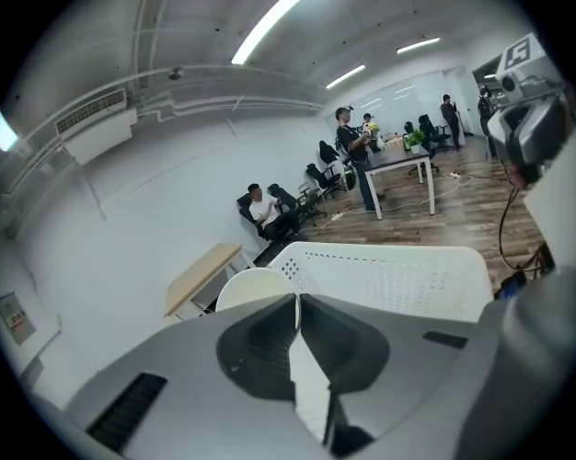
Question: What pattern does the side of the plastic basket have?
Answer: It has rows of small holes.

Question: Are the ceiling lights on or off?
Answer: The ceiling lights are on.

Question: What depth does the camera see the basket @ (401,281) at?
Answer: 0.18 m

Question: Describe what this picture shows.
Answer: A fisheye view from a gripper shows a white plastic basket just ahead, in a bright room with wooden-look flooring, tables, office chairs and several people.

